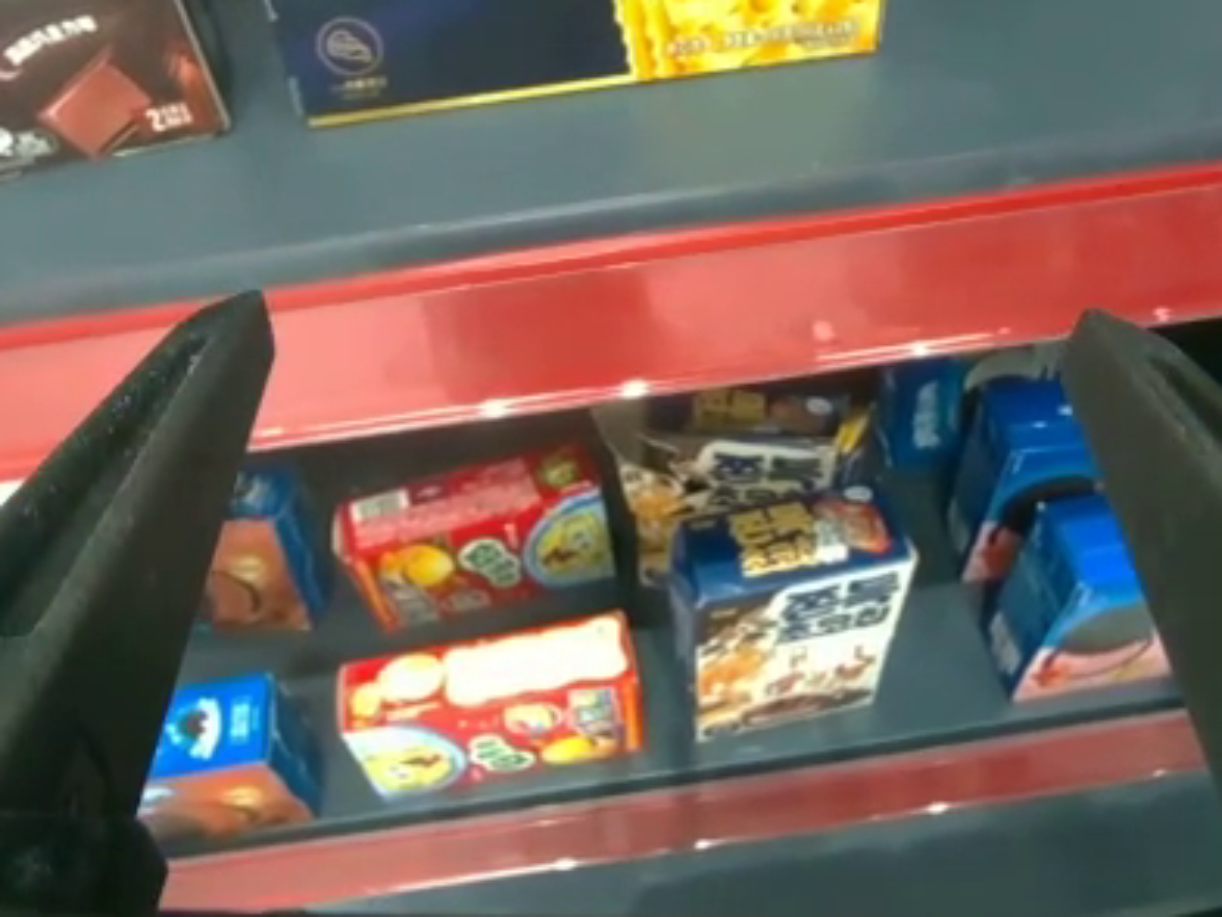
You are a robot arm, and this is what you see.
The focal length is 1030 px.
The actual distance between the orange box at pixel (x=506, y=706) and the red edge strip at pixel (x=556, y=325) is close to 0.296 meters.
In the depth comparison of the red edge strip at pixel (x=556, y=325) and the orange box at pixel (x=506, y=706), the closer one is the red edge strip.
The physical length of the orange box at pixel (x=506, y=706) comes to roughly 0.145 meters.
